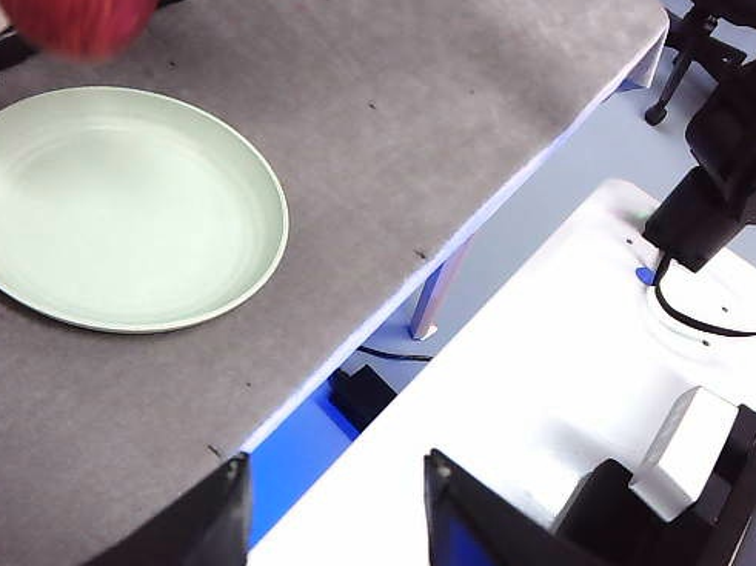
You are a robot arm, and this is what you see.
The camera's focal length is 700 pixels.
<question>whats the distance to the plate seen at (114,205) from the gripper fingers
Reply in plain English.</question>
<answer>The separation between the fingertips and the plate measures 35.8 centimeters.</answer>
<question>How far away from the viewer does the apple sit? Reply in plain English.</question>
<answer>The picture puts the apple at a depth of 32.8 centimeters.</answer>
<question>By how much, and which way, is the apple off to the side of the gripper? Reply in plain English.</question>
<answer>The arm's lateral step to align the jaws with the apple is 12.1 centimeters to the left.</answer>
<question>In the wrist cam view, is the apple up or down from where the gripper points, and by how much? Reply in plain English.</question>
<answer>The up/down move of the end effector in its own frame that lines it up with the apple is 10.1 centimeters up.</answer>
